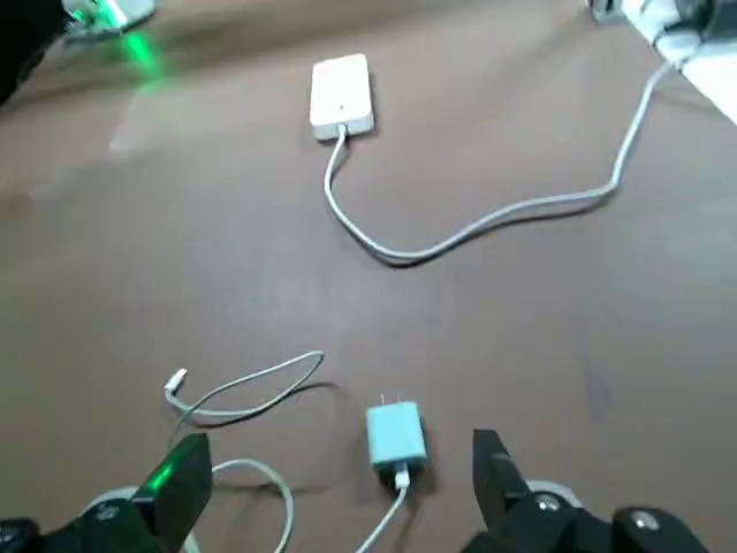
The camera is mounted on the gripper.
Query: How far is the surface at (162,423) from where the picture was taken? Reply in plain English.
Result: I'd estimate 0.410 m.
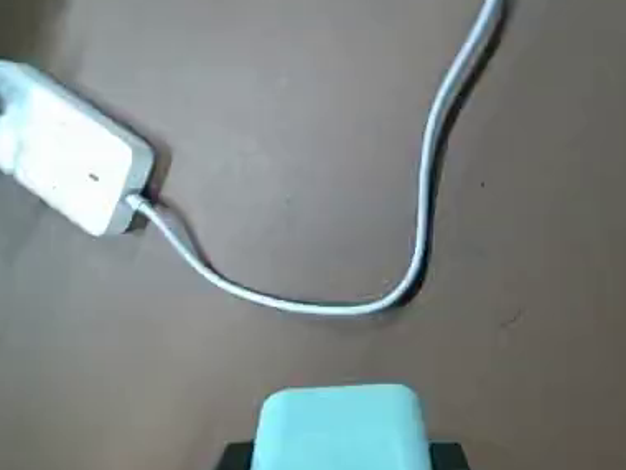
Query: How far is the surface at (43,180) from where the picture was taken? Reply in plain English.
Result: I'd estimate 0.593 m.
